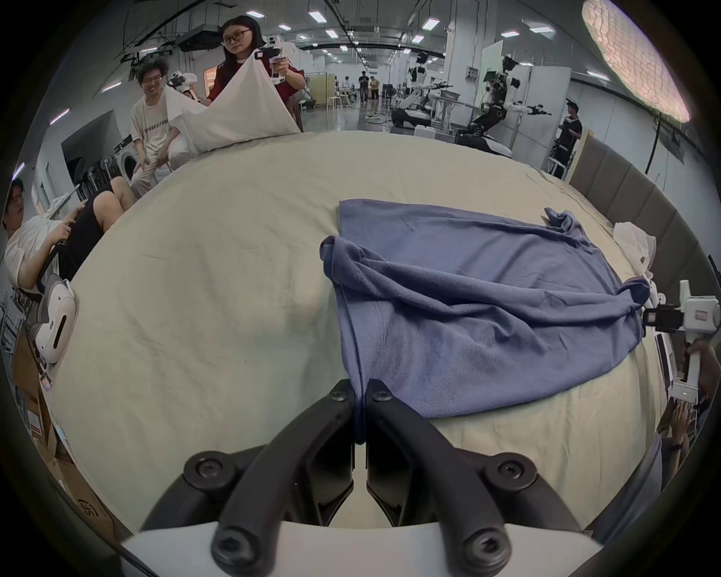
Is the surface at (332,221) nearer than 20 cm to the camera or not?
no
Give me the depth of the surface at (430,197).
about 34.7 cm
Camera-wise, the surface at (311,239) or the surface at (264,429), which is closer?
the surface at (264,429)
